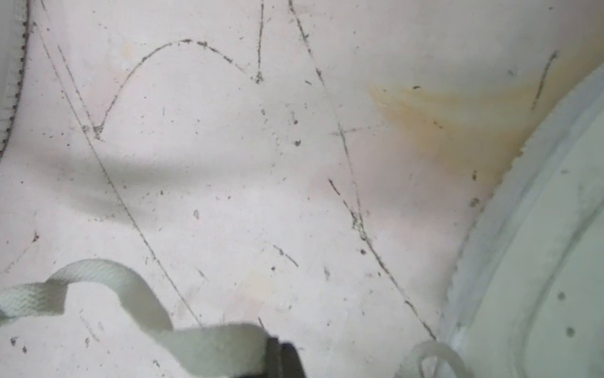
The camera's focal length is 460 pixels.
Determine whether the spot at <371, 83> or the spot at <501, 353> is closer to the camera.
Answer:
The spot at <501, 353> is the nearer one.
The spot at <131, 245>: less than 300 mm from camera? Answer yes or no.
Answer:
Yes
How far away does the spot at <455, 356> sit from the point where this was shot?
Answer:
Somewhere near 129 mm.
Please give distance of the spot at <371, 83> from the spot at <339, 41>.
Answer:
I'd say 18 mm.
